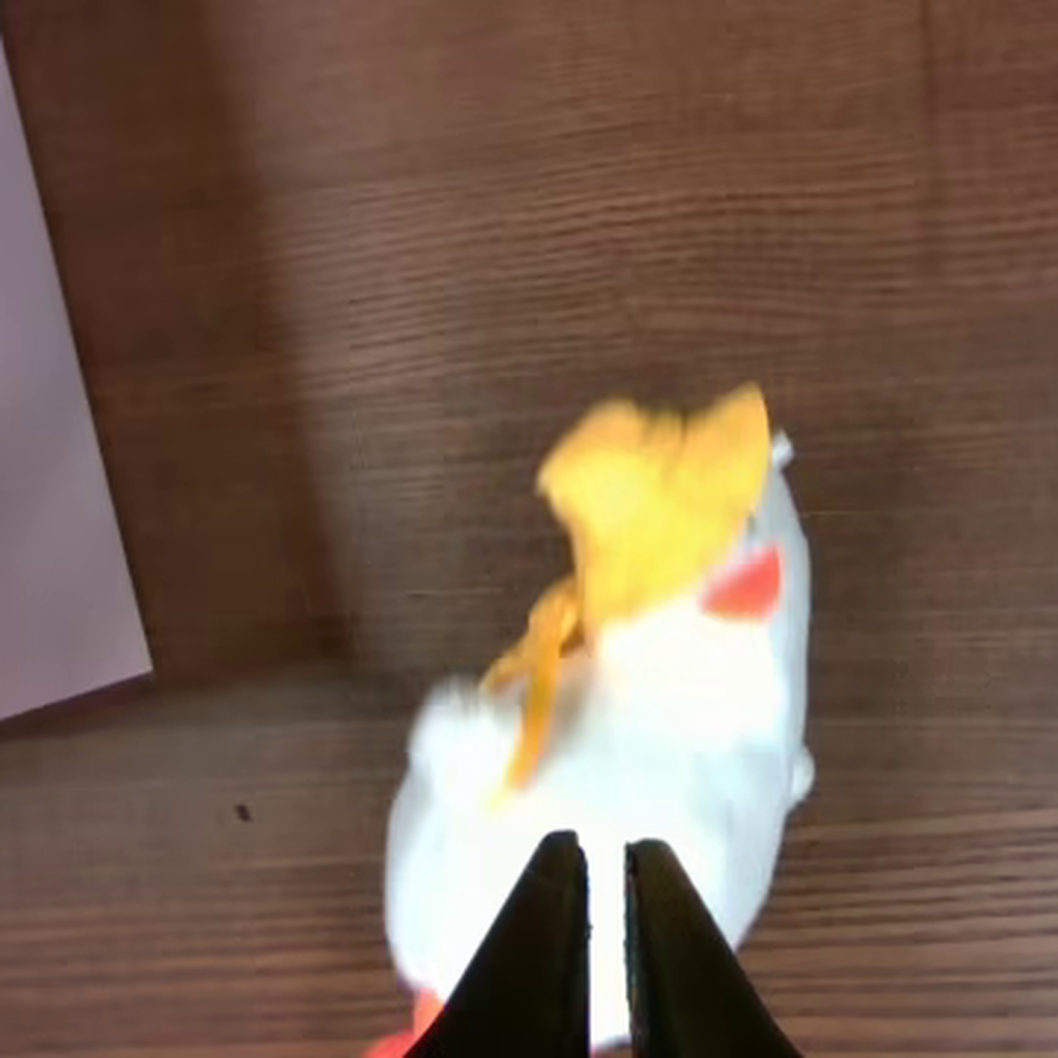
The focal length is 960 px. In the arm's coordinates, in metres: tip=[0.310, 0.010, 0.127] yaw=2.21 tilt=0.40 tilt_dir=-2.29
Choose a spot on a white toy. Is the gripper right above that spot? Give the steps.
White toy: pixel (621, 739)
Going straight down, the gripper lands at: (660, 716)
Error right in the image ≈ -0.006 m
Error up in the image ≈ -0.003 m
Image right, in the arm's axes = (cos(yaw), sin(yaw)) = (cos(2.21), sin(2.21)) = (-0.597, 0.803)
Image up, in the arm's axes = (-sin(yaw), cos(yaw)) = (-0.803, -0.597)
Move = error right × image right + error up × image up = -0.006 × (-0.597, 0.803) + (-0.003) × (-0.803, -0.597) = (0.006, -0.003) m
Target = tip + move = (0.310, 0.010) + (0.006, -0.003) = (0.316, 0.007) m
Distance to move = √(0.006² + (-0.003)²) = 0.007 m
Lined up (within 0.02 m)? 0.007 < 0.02, so yes
